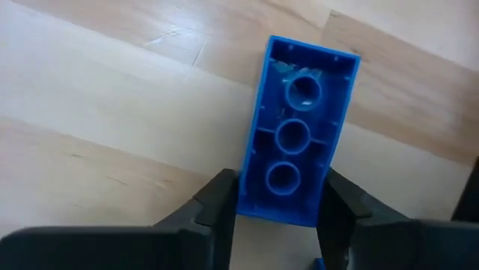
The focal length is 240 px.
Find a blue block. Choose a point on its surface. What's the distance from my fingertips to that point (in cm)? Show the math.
Where the fingertips would meet: pixel (266, 177), depth ≈ 10.9 cm
Blue block: pixel (303, 132), depth ≈ 8.3 cm
Forward = object depth − fingertip depth = 8.3 − 10.9 = -2.6 cm
Right of the fingertips ≈ 1.0 cm
Down from the fingertips ≈ -2.0 cm
Straight-line distance = √(forward² + right² + down²) = √((-2.6)² + 1.0² + (-2.0)²) = 3.4 cm
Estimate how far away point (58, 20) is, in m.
0.09
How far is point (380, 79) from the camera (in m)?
0.11
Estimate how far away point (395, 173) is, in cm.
11.5
